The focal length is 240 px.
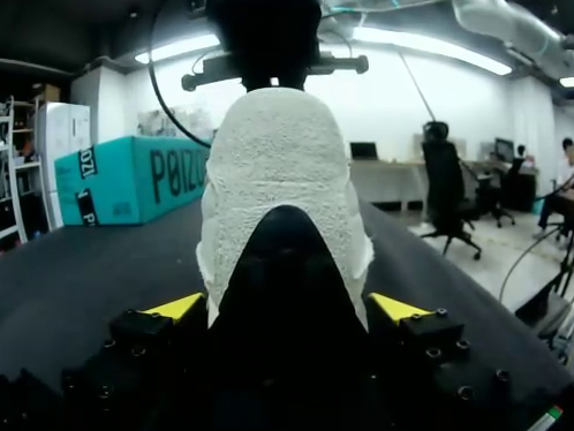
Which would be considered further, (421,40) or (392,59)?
(392,59)

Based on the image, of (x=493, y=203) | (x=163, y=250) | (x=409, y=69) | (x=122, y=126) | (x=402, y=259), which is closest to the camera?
(x=402, y=259)

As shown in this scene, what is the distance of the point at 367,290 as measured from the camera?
0.535 ft

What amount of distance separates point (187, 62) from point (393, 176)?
3446mm

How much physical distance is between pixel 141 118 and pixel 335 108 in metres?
2.887

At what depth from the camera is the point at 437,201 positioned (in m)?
1.700

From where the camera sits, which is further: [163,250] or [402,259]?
[163,250]

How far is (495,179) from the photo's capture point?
2485 millimetres

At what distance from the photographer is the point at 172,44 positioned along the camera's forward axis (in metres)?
2.302

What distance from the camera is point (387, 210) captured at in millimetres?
3283

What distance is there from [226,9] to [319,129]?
0.092m

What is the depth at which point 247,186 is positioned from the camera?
92 millimetres

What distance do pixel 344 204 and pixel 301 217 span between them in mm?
20

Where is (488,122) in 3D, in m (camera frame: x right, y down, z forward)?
(3.401, -1.557, 2.841)

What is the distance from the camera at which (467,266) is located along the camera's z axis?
1.493 m

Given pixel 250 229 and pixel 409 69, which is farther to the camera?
pixel 409 69

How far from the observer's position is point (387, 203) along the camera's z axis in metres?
3.271

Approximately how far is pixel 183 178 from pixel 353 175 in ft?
9.650

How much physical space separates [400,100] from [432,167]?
1767 millimetres

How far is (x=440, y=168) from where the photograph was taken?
1.574m

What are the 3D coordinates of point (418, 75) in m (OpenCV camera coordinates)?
(1.934, -2.047, 2.754)

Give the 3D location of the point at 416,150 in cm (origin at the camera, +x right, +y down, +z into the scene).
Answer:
(181.9, -91.0, 299.0)

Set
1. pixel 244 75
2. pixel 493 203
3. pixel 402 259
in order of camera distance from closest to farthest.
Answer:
1. pixel 244 75
2. pixel 402 259
3. pixel 493 203
